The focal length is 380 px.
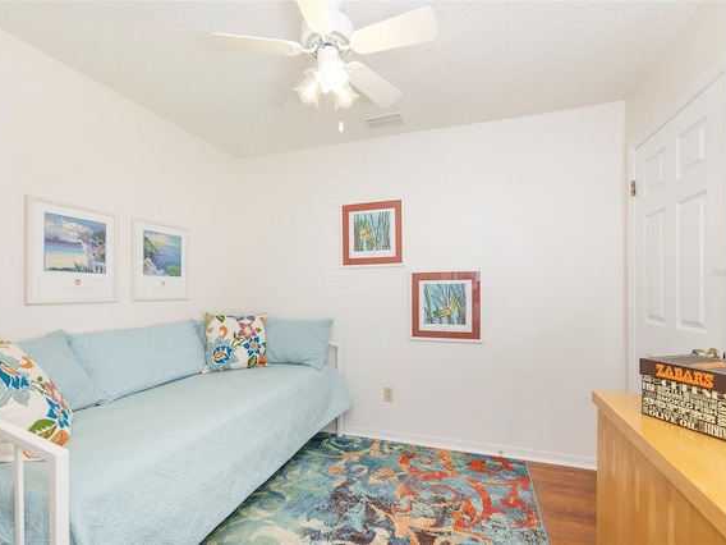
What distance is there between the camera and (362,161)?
306cm

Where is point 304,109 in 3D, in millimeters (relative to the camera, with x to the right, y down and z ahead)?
(-394, -1094, 2523)

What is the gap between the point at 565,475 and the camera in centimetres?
244

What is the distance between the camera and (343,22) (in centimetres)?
150

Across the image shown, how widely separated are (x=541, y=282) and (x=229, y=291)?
2530 mm

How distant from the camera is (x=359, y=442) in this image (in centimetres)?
288

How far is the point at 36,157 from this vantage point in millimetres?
1865

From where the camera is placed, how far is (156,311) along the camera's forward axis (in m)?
2.61

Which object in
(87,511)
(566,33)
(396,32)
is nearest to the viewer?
(87,511)

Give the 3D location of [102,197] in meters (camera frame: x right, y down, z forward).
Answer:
(-1.57, -0.45, 2.22)

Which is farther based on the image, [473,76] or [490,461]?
[490,461]

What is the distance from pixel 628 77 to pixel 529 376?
6.29 feet

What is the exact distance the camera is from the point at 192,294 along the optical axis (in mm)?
2944

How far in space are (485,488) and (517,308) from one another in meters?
1.16

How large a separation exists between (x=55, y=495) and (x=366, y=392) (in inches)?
87.7

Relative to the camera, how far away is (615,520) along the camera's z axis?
1231mm

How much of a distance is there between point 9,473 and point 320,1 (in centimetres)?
183

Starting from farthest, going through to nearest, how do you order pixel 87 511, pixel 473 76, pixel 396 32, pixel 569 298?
pixel 569 298
pixel 473 76
pixel 396 32
pixel 87 511

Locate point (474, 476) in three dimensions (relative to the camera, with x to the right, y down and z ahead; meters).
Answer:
(0.69, 1.27, 2.38)

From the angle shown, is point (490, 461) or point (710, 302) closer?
point (710, 302)

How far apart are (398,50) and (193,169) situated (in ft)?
6.14

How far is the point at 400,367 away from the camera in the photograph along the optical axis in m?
2.93

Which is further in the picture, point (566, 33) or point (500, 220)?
point (500, 220)
